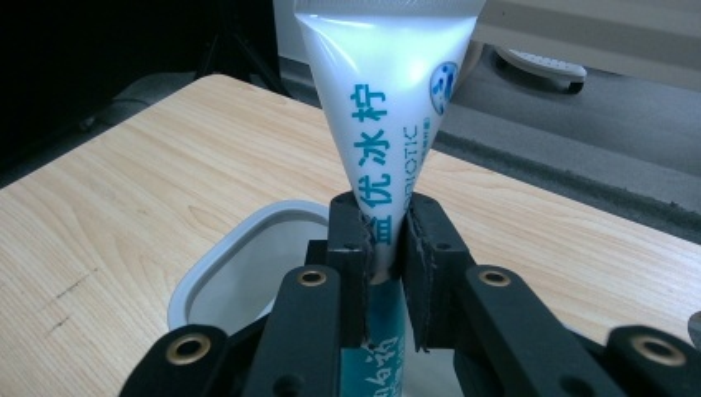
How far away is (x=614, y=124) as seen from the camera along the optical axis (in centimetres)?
142.8

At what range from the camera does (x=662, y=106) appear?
4.999 ft

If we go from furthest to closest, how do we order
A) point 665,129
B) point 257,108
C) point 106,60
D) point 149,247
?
point 665,129
point 106,60
point 257,108
point 149,247

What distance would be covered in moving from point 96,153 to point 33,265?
0.432ft

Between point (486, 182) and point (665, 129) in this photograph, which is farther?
point (665, 129)

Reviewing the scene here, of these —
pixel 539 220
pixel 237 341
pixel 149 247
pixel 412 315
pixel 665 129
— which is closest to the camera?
pixel 237 341

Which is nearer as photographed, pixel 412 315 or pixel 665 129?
pixel 412 315

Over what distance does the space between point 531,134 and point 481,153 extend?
244 mm

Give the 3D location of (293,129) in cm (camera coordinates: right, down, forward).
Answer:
(-6.0, -7.3, 38.4)

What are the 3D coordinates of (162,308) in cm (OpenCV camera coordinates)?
(-12.8, 7.5, 24.4)

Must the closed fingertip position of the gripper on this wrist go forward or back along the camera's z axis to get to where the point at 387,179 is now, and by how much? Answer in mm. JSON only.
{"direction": "back", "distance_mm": 26}

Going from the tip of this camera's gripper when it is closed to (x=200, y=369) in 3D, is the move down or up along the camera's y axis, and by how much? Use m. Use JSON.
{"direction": "down", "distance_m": 0.019}

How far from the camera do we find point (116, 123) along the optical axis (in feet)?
4.505

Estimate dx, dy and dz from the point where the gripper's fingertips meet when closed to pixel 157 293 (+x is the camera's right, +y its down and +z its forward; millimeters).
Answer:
(-144, 61, 139)

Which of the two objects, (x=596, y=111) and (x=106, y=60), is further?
(x=596, y=111)

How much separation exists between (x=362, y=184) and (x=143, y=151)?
345mm

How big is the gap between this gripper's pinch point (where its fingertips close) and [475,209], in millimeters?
221

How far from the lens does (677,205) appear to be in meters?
1.136

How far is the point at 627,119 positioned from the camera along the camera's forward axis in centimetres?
145.2

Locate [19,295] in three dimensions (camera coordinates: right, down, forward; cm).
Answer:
(-23.2, 6.8, 25.0)

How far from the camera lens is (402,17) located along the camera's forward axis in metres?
0.075

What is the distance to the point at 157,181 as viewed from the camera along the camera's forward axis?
329 mm

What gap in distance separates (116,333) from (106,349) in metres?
0.011

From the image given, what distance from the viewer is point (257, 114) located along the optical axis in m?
0.403

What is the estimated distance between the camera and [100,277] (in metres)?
0.260

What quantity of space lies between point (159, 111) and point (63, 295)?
22.8 cm

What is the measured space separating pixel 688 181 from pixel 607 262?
1342mm
